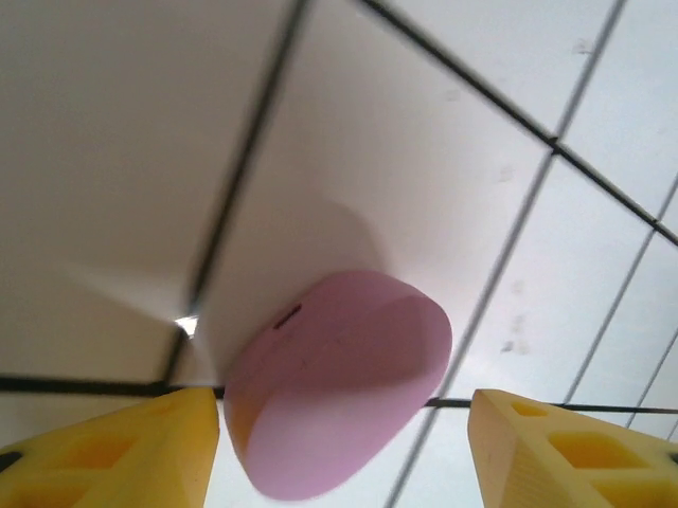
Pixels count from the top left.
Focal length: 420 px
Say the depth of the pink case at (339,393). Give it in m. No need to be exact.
0.09 m
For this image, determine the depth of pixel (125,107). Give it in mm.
76 mm
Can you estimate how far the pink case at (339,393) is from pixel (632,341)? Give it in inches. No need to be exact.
9 in
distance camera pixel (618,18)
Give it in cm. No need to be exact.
14 cm
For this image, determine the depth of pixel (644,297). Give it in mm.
220 mm
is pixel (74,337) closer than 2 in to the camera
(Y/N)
N
